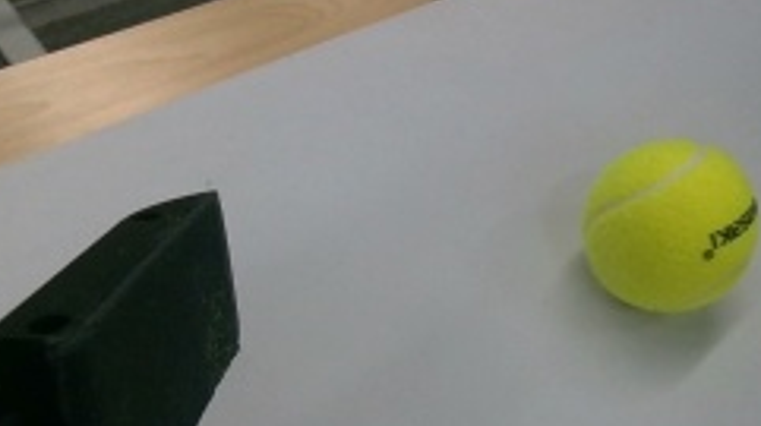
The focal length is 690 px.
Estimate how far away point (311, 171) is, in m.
0.312
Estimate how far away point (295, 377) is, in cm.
24.5
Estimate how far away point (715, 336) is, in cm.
27.8
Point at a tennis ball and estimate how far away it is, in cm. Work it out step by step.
Pixel: (671, 225)
Edge pixels: (582, 227), (759, 227)
Apparent size = 759 - 582 = 177 px
Real size: about 6.3 cm
Distance from the camera = focal length * real size / apparent size = 690 * 6.3 / 177 = 24.6 cm
